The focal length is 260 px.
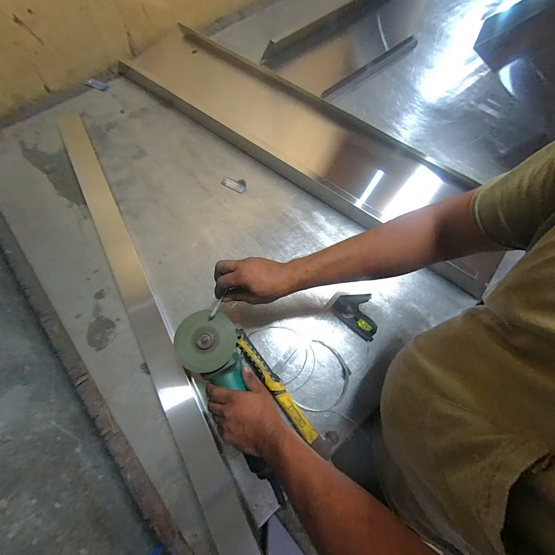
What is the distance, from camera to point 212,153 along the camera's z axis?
70.2 cm

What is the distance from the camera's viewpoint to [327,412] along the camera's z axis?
19.32 inches

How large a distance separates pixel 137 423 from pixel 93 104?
84.5 cm

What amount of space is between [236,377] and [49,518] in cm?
30.4

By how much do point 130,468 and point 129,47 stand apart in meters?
1.166

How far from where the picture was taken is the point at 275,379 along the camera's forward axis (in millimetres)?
490

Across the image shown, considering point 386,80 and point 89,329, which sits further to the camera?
point 386,80

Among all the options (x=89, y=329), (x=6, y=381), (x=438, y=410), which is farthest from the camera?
(x=89, y=329)

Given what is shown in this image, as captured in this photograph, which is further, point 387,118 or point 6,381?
point 387,118

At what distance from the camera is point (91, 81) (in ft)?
2.537

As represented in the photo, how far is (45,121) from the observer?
724 mm

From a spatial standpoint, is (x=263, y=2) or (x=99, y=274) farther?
(x=263, y=2)

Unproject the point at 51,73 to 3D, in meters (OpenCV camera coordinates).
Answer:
(-0.661, -0.598, 0.756)

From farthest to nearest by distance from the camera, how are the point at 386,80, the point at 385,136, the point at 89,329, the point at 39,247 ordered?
the point at 386,80, the point at 385,136, the point at 39,247, the point at 89,329

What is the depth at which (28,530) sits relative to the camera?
324 mm

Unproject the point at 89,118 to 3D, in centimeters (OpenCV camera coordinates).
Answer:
(-51.8, -43.8, 71.1)

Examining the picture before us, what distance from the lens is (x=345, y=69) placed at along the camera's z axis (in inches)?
45.37

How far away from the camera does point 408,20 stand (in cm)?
104.6

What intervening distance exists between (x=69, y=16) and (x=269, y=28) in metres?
0.626

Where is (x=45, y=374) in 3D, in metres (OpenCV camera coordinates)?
(-0.464, 0.194, 0.518)

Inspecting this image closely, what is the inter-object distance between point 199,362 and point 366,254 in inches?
12.54

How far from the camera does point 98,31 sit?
765 millimetres

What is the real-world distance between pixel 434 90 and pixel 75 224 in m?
1.116
